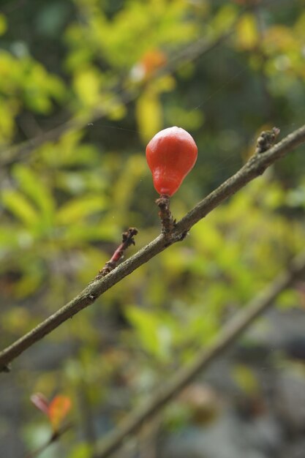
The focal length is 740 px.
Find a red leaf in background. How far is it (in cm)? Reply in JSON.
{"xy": [58, 410], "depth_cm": 27.2}
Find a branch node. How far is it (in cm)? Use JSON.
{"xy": [118, 252], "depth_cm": 21.5}
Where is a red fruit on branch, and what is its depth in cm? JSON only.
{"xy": [170, 159], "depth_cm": 21.0}
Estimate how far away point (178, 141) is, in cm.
20.9
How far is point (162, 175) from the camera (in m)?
0.211
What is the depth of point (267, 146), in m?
0.199
